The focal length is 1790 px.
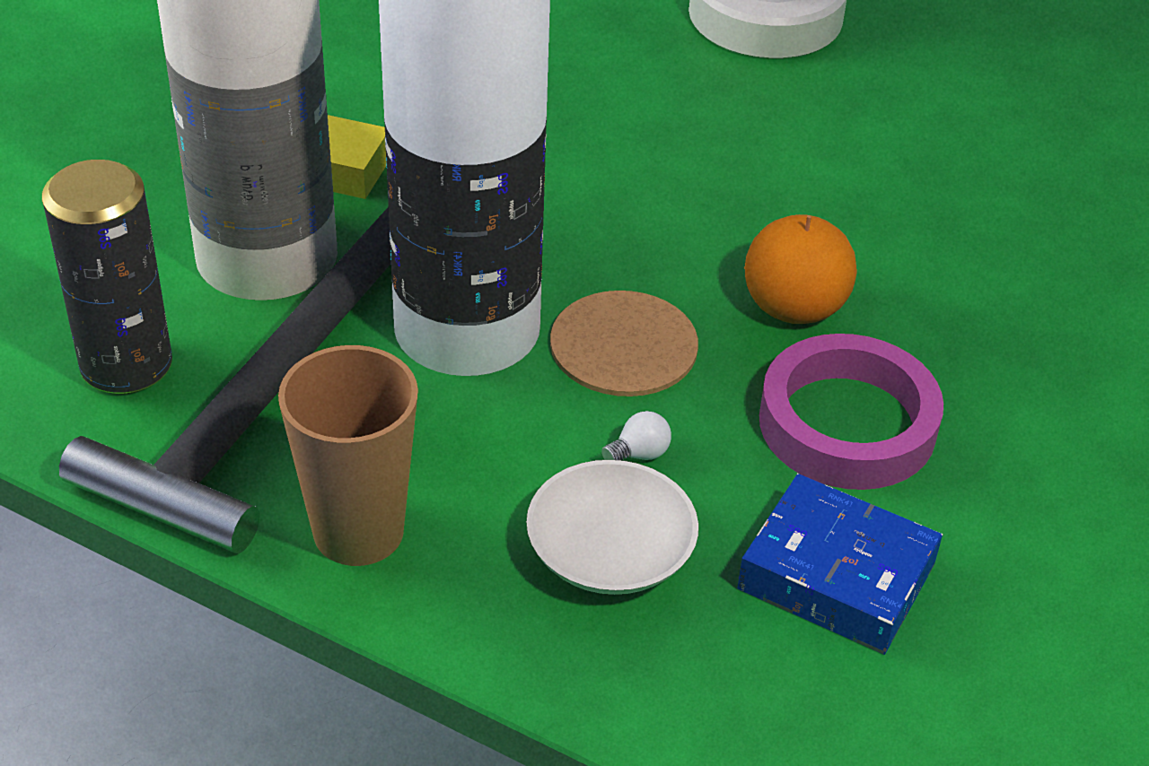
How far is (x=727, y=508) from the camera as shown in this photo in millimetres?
985

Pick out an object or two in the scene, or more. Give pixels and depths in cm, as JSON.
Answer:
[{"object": "can", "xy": [109, 274], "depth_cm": 96.4}, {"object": "cup", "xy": [352, 469], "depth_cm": 88.2}]

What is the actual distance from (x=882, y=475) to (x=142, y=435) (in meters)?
0.415

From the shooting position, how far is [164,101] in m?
1.234

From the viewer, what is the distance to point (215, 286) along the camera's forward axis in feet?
3.599

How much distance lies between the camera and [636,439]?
0.990 meters

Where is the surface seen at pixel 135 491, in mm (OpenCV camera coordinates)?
(-233, 57, 949)

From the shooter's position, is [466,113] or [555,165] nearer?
[466,113]

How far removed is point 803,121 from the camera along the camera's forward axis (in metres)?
1.244

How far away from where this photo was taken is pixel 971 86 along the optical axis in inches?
50.46

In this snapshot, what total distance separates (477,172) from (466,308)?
9.6cm

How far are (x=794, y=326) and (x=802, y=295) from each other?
1.62 inches

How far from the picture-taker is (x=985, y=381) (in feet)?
3.491

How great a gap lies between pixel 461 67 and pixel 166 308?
0.288 metres

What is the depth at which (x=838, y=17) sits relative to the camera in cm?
130.0

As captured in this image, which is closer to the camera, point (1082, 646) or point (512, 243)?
point (1082, 646)

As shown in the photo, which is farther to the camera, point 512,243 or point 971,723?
point 512,243

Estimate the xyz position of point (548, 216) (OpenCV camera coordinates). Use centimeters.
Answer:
(-1.7, -10.8, 116.0)
